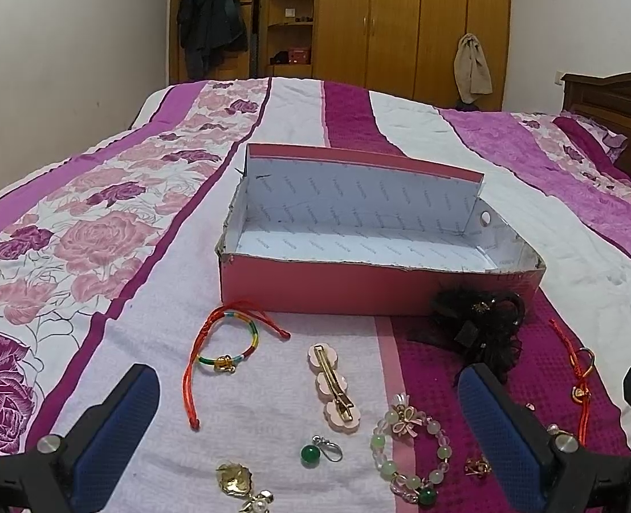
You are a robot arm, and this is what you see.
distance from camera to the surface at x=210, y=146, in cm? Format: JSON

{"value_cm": 69.2}

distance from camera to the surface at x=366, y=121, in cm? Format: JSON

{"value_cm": 110.8}

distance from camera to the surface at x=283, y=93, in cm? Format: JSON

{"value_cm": 117.8}

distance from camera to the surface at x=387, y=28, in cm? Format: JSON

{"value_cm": 220.8}

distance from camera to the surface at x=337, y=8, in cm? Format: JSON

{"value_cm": 213.6}

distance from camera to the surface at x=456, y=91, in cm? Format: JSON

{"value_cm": 242.6}

